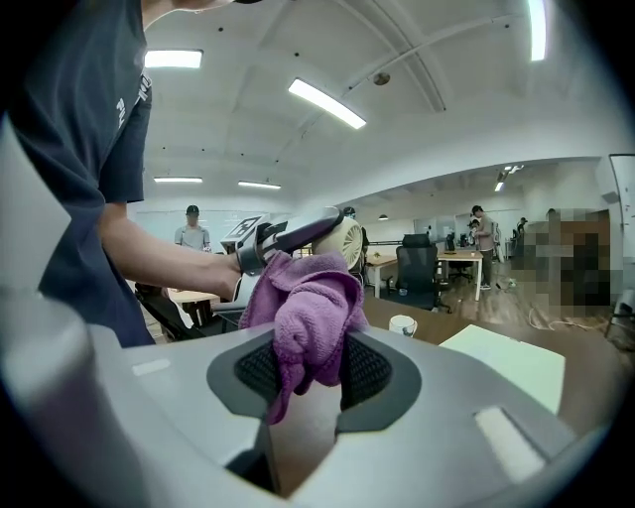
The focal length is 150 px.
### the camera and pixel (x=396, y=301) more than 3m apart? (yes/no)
no

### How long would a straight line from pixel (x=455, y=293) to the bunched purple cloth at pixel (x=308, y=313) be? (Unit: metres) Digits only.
3.44

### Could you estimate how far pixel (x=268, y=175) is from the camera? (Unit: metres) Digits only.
4.66

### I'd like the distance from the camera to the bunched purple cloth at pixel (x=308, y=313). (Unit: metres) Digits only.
0.08

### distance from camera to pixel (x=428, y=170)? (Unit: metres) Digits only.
2.15

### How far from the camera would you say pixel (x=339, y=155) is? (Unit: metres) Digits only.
3.64

